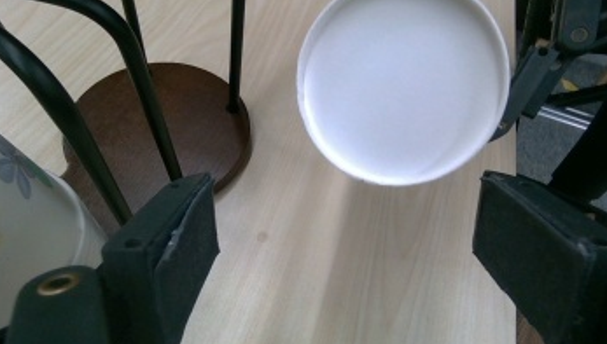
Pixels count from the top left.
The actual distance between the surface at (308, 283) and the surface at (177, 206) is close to 14 centimetres.
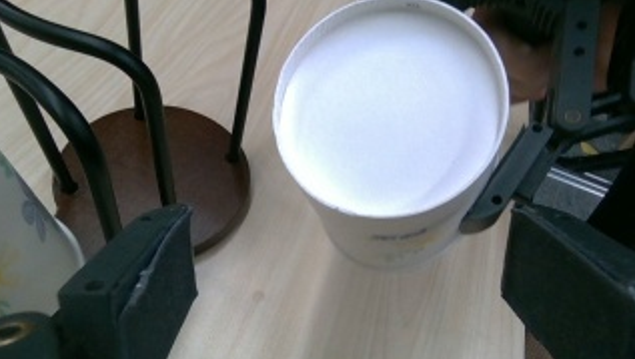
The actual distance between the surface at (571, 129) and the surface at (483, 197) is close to 3 centimetres.
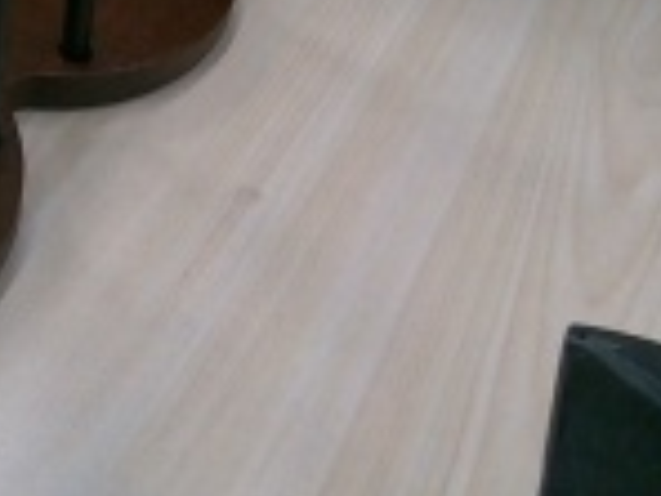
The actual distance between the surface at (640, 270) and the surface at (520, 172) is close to 4 centimetres.
